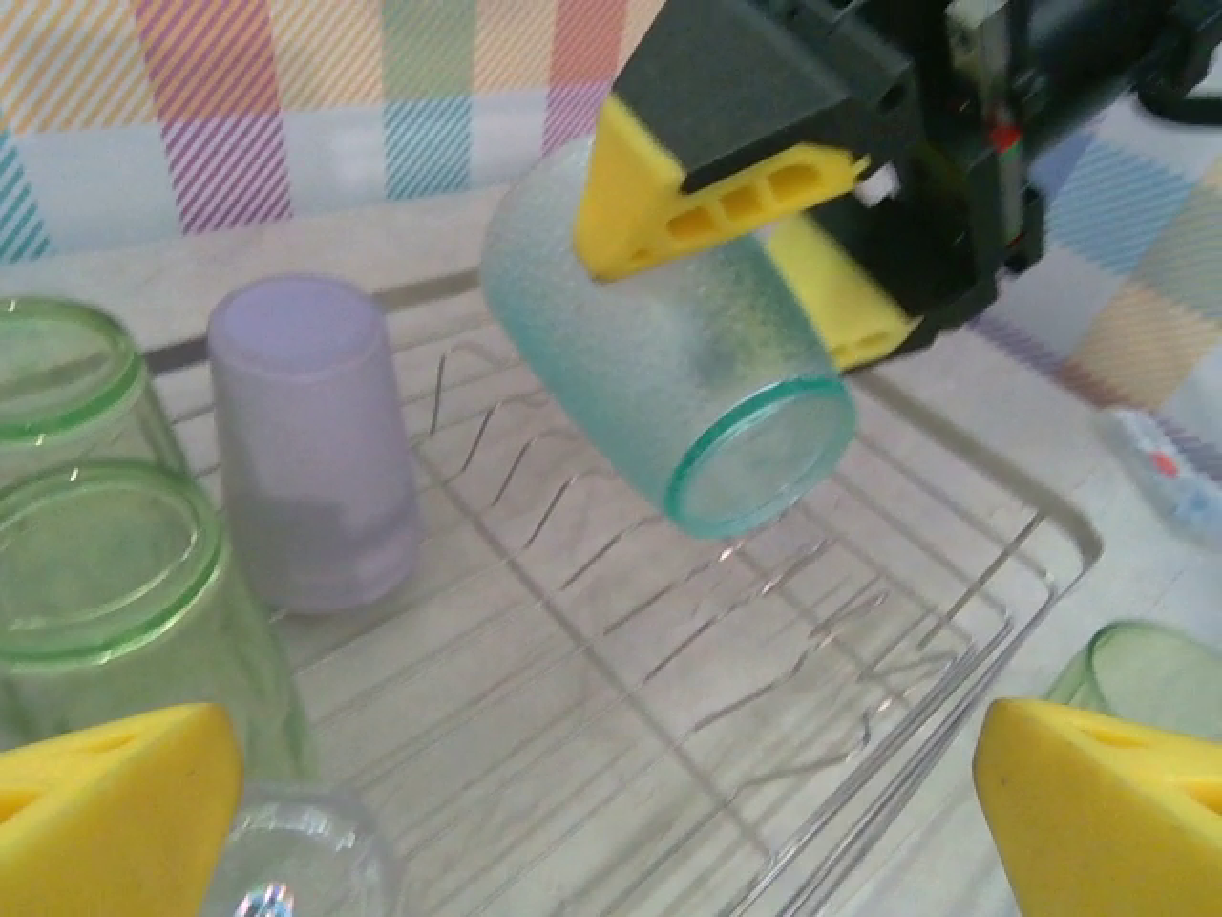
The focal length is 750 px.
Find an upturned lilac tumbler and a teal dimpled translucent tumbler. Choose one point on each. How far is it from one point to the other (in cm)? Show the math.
Upturned lilac tumbler: at (316, 440), depth ≈ 26.4 cm
Teal dimpled translucent tumbler: at (659, 363), depth ≈ 17.7 cm
Offset in the image plane ≈ 11.5 cm
Depth offset = 26.4 - 17.7 = 8.7 cm
Straight-line distance = √(offset in the image plane² + depth offset²) = √(11.5² + 8.7²) = 14.4 cm
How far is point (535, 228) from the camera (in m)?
0.200
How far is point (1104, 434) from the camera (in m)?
0.600
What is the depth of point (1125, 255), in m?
0.646
